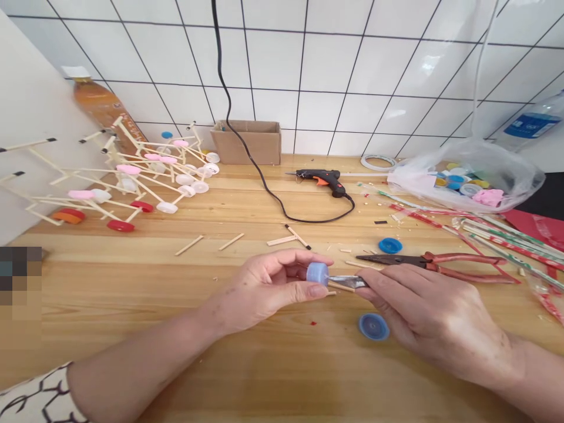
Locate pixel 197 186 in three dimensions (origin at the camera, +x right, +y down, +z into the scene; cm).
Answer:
(-16.4, -6.6, 36.8)

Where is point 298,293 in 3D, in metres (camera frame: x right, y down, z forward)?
(0.014, 0.094, 0.160)

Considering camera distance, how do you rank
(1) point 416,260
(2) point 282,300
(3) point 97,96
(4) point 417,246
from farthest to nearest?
(3) point 97,96, (4) point 417,246, (1) point 416,260, (2) point 282,300

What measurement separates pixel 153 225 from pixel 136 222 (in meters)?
0.037

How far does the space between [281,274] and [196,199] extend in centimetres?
27.0

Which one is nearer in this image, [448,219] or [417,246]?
[417,246]

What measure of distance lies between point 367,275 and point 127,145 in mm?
558

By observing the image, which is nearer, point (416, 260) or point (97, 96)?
point (416, 260)

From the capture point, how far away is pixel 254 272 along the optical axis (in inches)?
6.76

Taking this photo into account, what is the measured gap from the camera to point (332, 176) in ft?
1.311

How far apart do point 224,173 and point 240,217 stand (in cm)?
18.9

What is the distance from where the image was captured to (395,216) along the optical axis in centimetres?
33.8

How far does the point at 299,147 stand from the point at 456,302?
1.642ft

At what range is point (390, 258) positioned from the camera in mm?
262

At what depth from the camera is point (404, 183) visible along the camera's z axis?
1.284 feet

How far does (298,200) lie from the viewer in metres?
0.366

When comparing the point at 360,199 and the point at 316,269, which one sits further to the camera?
the point at 360,199

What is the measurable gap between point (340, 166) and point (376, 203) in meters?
0.181

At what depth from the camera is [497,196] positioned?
1.100 ft

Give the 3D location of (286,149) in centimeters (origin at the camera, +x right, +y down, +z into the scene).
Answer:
(1.4, -22.9, 51.3)

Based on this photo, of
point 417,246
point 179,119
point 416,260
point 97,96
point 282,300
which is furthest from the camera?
point 179,119

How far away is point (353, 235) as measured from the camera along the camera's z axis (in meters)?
0.306

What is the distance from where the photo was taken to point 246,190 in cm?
39.0
